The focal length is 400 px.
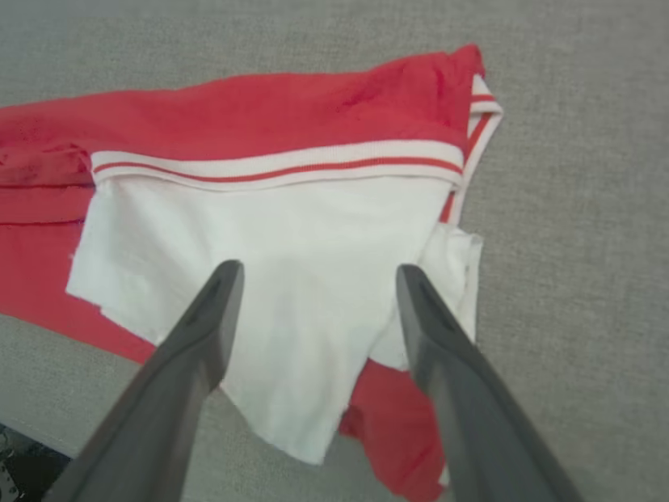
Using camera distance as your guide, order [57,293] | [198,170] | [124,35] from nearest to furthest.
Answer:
[198,170], [57,293], [124,35]

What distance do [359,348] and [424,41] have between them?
5.67 inches

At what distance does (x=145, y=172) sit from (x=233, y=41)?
89 mm

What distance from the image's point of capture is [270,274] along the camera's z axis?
167 mm

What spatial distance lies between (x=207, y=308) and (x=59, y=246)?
0.172m

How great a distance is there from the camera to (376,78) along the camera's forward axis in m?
0.175

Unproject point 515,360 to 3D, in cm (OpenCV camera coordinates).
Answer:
(7.1, 4.3, 15.7)

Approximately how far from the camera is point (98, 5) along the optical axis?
244 millimetres

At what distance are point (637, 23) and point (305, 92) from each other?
0.148m

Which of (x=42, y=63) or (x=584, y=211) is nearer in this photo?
(x=584, y=211)

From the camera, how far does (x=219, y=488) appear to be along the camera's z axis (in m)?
0.190

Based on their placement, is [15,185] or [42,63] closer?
[15,185]

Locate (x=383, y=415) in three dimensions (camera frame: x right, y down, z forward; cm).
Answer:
(1.9, 6.3, 15.2)

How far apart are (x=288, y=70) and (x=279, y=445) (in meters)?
0.175

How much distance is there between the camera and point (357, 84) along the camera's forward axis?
0.579ft

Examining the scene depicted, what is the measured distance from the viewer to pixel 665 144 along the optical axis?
158mm

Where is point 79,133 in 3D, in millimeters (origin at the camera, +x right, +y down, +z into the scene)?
(-138, -64, 209)

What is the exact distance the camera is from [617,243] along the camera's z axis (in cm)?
15.5

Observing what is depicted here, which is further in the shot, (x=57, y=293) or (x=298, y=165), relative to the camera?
(x=57, y=293)

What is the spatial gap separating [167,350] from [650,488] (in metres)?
0.175

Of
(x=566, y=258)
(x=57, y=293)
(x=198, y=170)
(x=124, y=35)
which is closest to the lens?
(x=566, y=258)

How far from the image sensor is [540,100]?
0.559 feet

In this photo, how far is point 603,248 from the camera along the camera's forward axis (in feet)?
0.511
